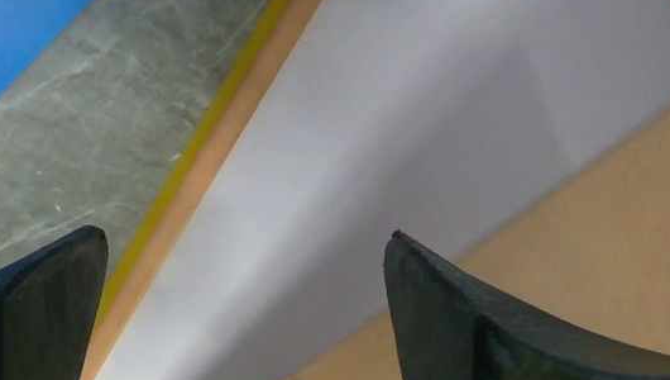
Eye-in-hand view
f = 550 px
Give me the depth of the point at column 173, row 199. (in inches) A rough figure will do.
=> 11 in
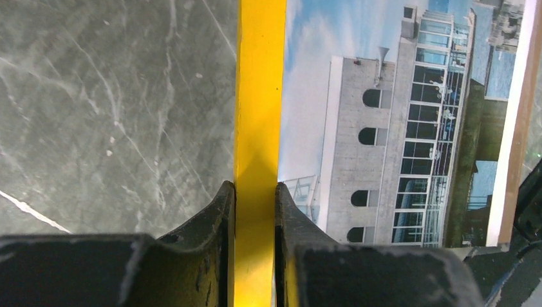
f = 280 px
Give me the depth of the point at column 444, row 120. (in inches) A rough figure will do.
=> 11 in
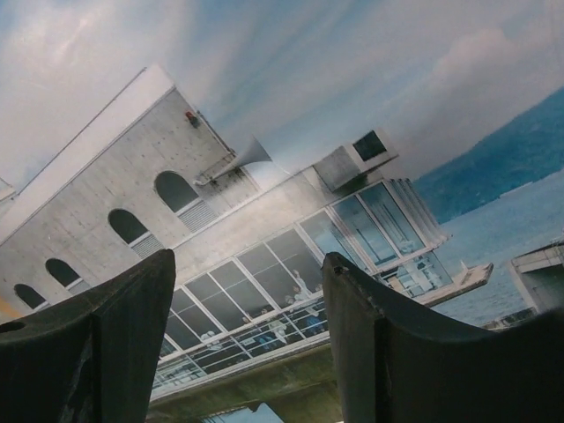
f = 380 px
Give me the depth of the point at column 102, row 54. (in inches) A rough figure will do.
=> 6 in
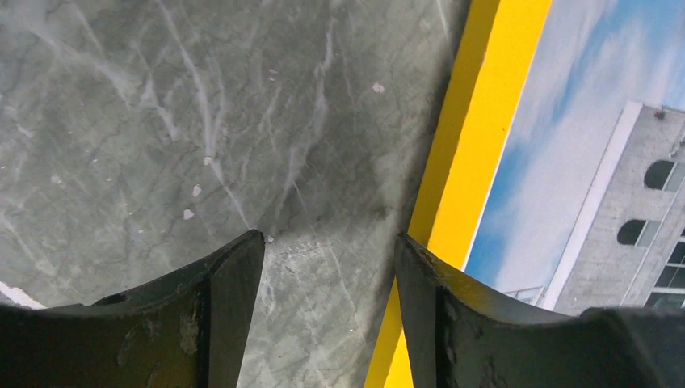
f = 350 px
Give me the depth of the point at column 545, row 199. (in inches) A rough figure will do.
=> 7 in
